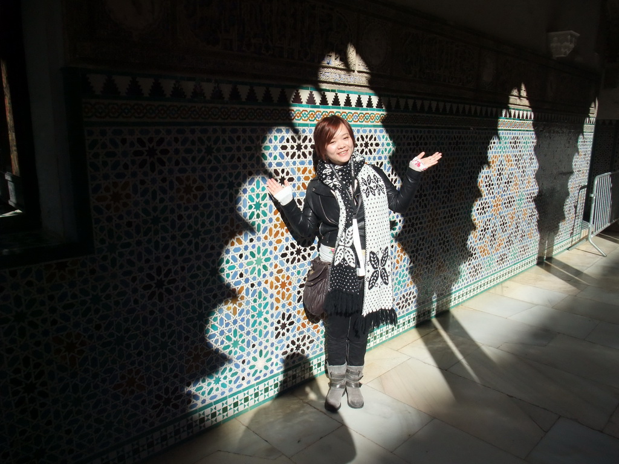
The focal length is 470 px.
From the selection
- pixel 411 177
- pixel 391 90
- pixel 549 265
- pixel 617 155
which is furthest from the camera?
pixel 617 155

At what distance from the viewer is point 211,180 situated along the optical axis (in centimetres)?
199

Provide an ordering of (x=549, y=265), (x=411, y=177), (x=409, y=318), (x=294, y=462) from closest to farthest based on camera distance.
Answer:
(x=294, y=462)
(x=411, y=177)
(x=409, y=318)
(x=549, y=265)

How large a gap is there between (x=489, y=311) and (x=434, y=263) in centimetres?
68

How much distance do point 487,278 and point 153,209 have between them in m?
3.26

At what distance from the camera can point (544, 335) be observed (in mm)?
3287

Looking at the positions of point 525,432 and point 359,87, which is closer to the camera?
point 525,432

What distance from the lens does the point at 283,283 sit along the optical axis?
239 centimetres

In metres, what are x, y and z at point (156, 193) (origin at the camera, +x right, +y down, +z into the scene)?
(-0.59, -0.15, 1.83)

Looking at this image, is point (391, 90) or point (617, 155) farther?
point (617, 155)

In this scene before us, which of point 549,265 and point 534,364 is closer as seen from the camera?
point 534,364

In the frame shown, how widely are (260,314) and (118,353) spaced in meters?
0.70

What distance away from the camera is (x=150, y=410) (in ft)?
6.45

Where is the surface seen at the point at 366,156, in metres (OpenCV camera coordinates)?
(0.33, -0.44, 2.73)

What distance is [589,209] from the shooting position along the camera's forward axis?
21.4 feet

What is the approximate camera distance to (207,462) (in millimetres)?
1980

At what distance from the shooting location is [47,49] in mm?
1546

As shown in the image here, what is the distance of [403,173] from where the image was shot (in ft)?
10.0

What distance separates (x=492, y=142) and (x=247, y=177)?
2563 millimetres

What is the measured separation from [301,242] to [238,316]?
50cm

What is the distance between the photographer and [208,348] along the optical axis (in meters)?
2.12

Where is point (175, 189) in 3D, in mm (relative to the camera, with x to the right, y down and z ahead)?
(-534, -170, 1880)

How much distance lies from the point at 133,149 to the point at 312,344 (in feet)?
4.77
